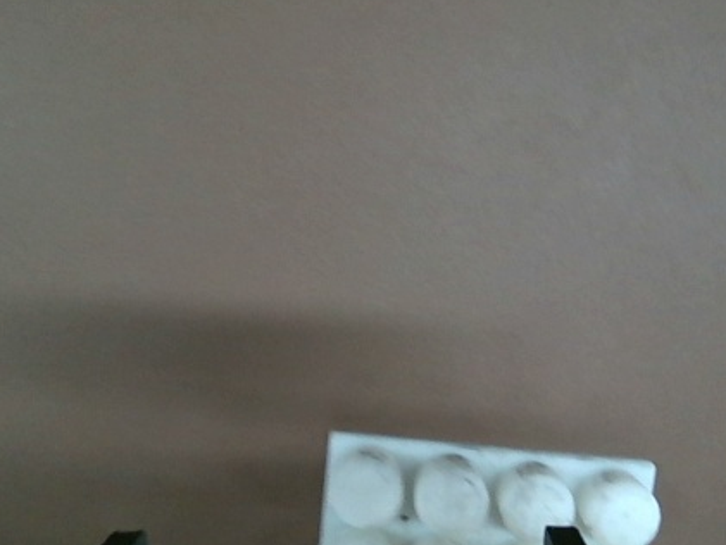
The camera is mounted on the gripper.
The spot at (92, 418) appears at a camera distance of 0.266 m.
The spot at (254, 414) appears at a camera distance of 0.263 m.
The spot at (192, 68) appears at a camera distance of 0.257 m.
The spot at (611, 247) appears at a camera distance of 0.252 m.
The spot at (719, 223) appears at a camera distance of 0.249 m.
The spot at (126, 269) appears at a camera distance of 0.262 m.
